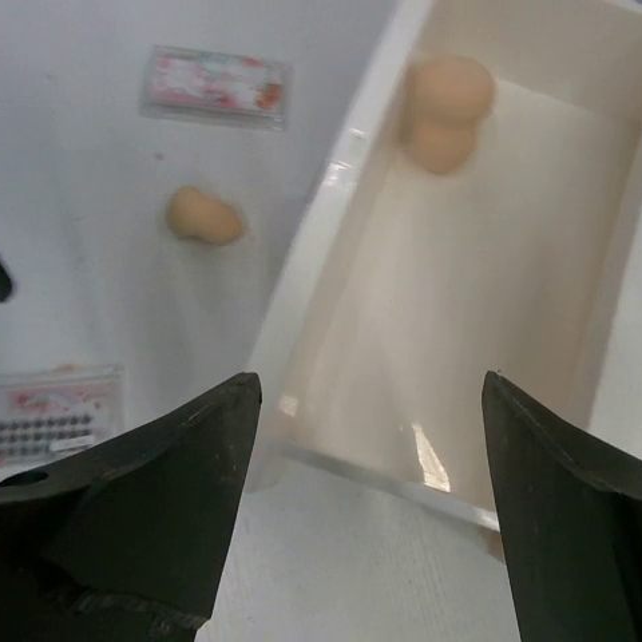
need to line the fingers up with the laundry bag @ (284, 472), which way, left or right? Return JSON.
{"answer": null}
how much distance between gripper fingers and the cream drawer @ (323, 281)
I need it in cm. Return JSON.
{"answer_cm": 6.6}
